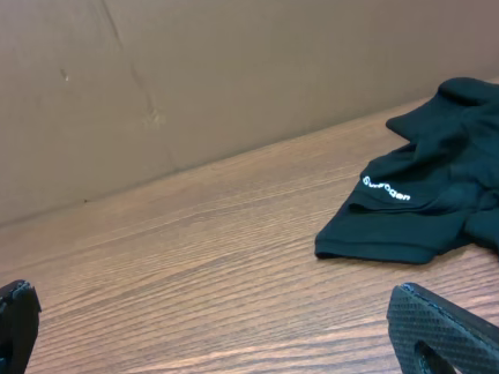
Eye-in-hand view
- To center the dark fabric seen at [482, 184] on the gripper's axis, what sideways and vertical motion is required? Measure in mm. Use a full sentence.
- To line the gripper up with the dark fabric seen at [482, 184] in its own frame, it should move 247 mm right and 87 mm down.
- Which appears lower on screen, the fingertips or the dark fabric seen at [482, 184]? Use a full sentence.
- In the image, the fingertips appear lower than the dark fabric seen at [482, 184].
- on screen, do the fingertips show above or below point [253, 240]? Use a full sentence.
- The fingertips appear below point [253, 240] in the photo.
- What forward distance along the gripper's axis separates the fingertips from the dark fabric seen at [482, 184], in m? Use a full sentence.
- In the gripper's forward direction, the gap from the tips to the dark fabric seen at [482, 184] measures 0.234 m.
